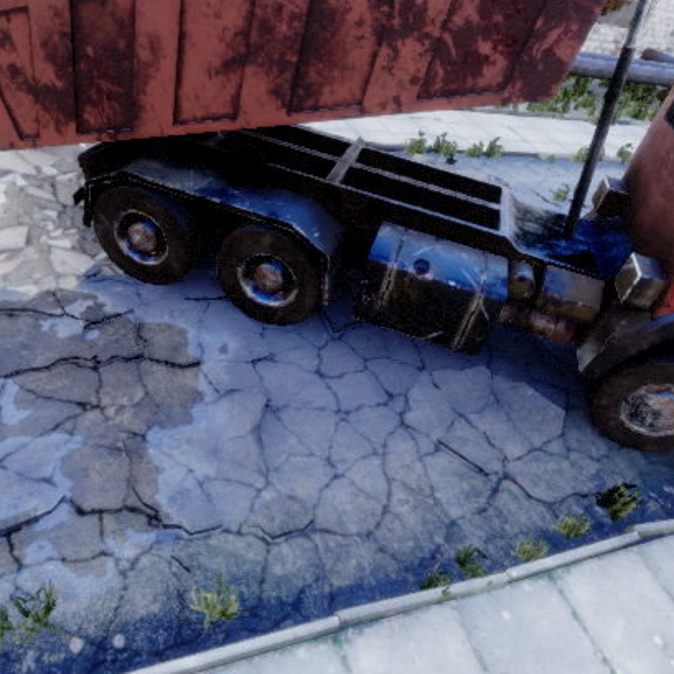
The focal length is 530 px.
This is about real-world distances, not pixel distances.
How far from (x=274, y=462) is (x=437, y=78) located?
11.7 feet

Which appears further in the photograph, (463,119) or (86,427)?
(463,119)

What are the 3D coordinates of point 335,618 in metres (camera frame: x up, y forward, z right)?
(-2.05, 3.86, -0.02)

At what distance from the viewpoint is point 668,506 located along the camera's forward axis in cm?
554

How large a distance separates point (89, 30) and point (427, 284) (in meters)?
3.83

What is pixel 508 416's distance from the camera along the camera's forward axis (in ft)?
19.9

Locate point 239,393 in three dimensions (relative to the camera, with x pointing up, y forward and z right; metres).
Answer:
(-0.55, 5.20, -0.98)

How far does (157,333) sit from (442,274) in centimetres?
316

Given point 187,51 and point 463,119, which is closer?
point 187,51

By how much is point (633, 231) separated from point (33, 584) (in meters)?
6.63

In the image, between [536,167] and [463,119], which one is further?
[463,119]

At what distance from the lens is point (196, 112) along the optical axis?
4781 mm

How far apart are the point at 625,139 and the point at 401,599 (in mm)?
16550

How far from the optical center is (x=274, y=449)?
198 inches

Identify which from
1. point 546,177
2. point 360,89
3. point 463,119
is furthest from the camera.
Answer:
point 463,119

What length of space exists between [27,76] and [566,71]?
485cm

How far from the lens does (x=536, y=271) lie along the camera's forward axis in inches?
226

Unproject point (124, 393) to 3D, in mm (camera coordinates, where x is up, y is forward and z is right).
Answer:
(-553, 5154, -2122)

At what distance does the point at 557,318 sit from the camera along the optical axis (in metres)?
5.70

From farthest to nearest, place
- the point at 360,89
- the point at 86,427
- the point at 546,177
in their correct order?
the point at 546,177
the point at 86,427
the point at 360,89

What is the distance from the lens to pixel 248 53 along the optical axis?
171 inches

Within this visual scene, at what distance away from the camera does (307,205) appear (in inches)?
225

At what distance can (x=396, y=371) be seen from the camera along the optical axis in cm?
622
